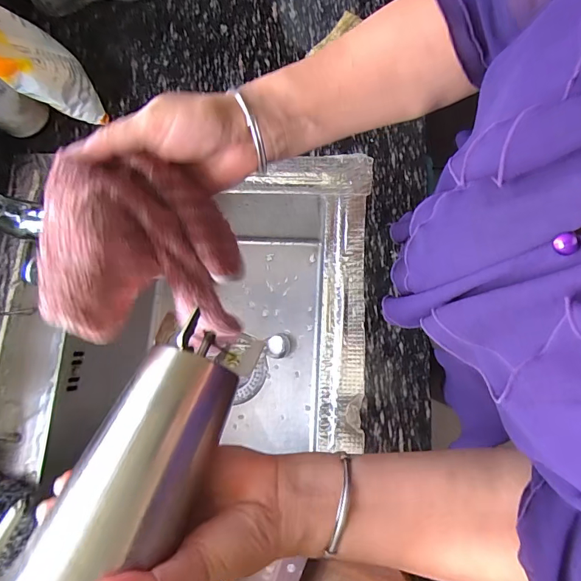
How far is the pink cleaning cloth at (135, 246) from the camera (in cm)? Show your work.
Edges: (38, 253), (241, 255)
Physical size ≈ 15.2 cm
Size in pixels = √((241 - 38)² + (255 - 253)²) = 203 px
Focal length ≈ 410 px
Distance = focal length × physical size / size in pixels = 410 × 15.2 / 203 = 30.7 cm
